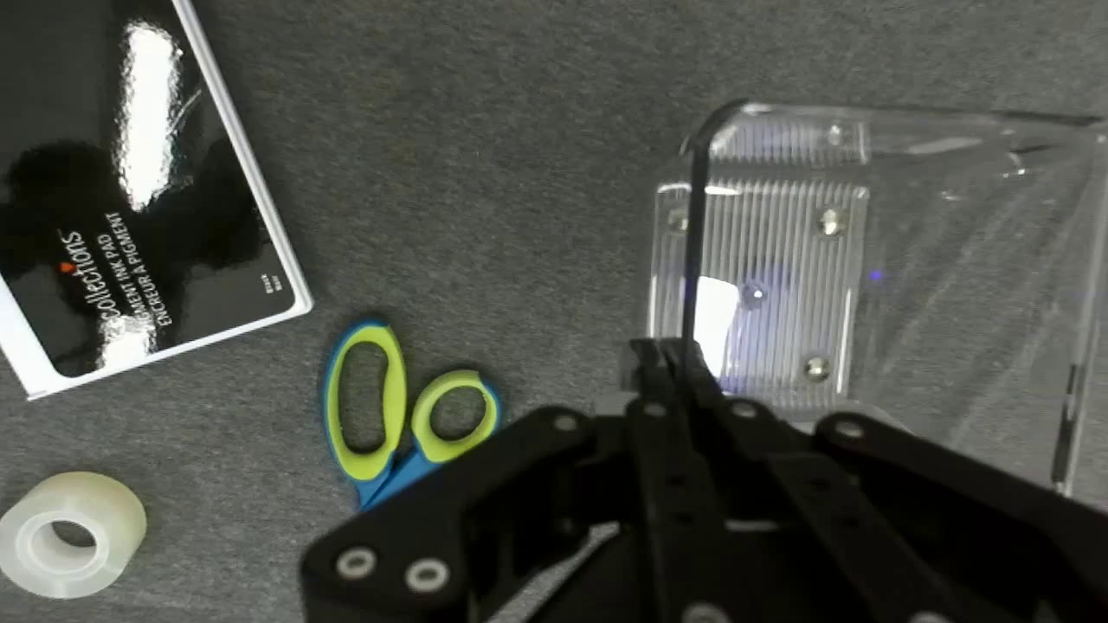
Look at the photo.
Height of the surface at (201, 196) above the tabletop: 1.6cm
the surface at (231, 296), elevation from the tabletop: 1.7cm
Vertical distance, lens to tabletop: 29.5cm
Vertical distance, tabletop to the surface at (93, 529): 1.7cm
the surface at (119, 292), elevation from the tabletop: 1.6cm
